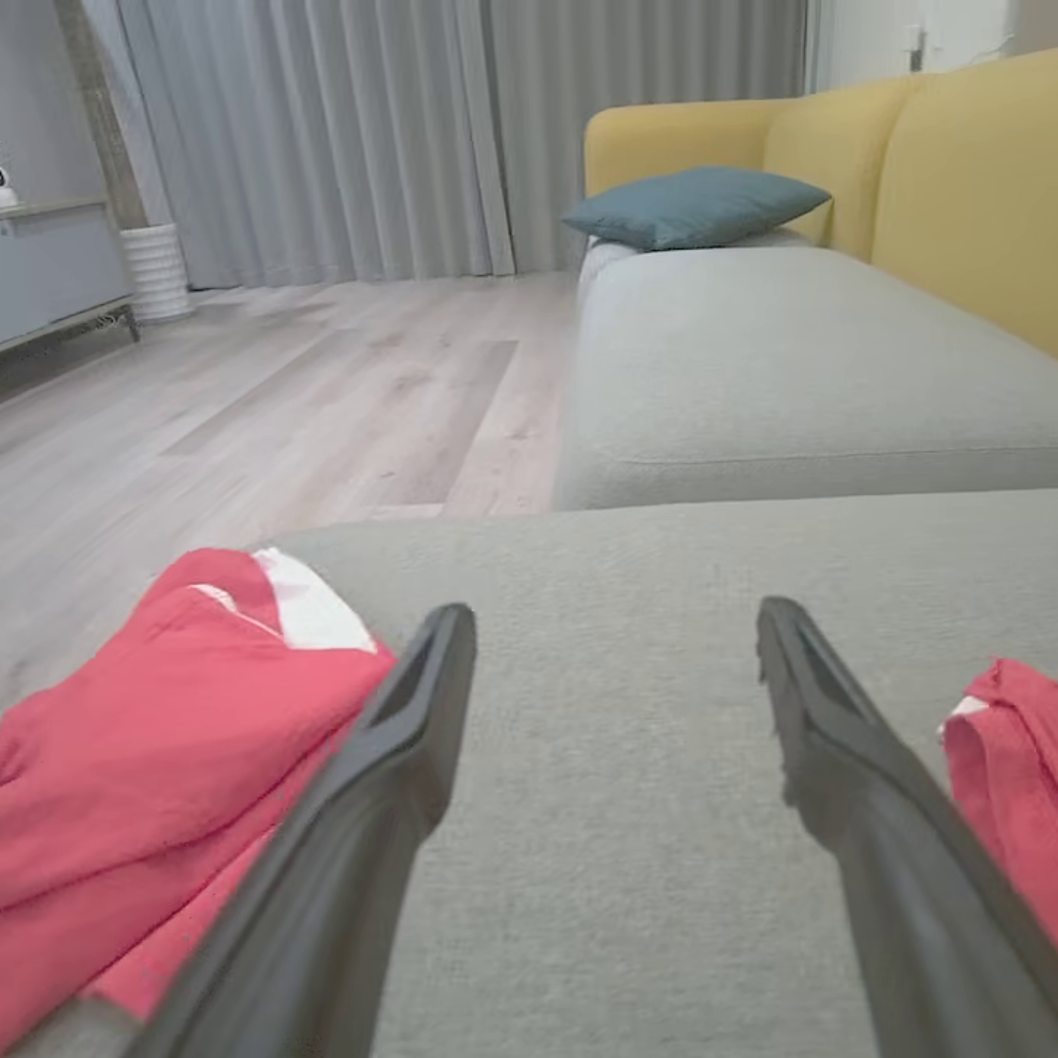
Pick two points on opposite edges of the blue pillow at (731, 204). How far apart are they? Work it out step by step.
Actual span ~ 65.4 cm
Opposite edges: (563, 220), (831, 195)
Apparent span = sqrt((831 - 563)**2 + (220 - 195)**2) = 269 px
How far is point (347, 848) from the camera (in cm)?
6.7
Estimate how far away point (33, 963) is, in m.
0.194
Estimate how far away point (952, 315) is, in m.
0.945
